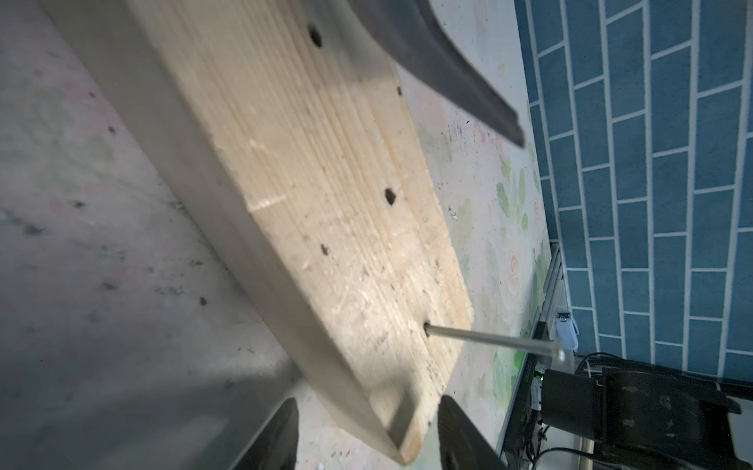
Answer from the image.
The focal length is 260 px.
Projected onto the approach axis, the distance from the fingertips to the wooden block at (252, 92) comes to one centimetre.
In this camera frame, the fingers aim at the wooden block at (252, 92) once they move up.
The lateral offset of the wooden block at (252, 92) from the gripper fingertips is three centimetres to the left.
